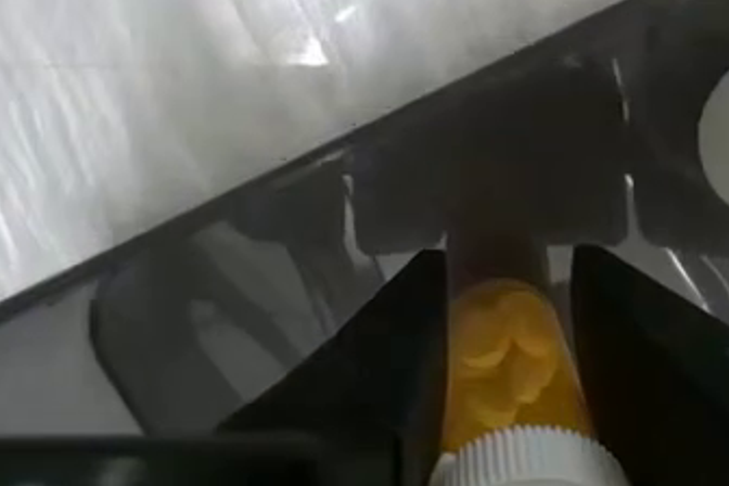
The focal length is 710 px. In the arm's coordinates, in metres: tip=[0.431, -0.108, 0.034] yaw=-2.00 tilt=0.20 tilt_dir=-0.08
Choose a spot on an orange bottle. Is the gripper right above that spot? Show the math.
Orange bottle: at (506, 363)
Where the gripper would land: (522, 288)
Gap right in the image ≈ -0.003 m
Gap up in the image ≈ -0.001 m
Image right, in the arm's axes = (cos(yaw), sin(yaw)) = (cos(-2.00), sin(-2.00)) = (-0.416, -0.909)
Image up, in the arm's axes = (-sin(yaw), cos(yaw)) = (0.909, -0.416)
Move = gap right × image right + gap up × image up = -0.003 × (-0.416, -0.909) + (-0.001) × (0.909, -0.416) = (0.000, 0.003) m
Target = tip + move = (0.431, -0.108) + (0.000, 0.003) = (0.431, -0.105) m
Length of the move = √(0.000² + 0.003²) = 0.003 m
Lined up (within 0.02 m)? 0.003 < 0.02, so yes
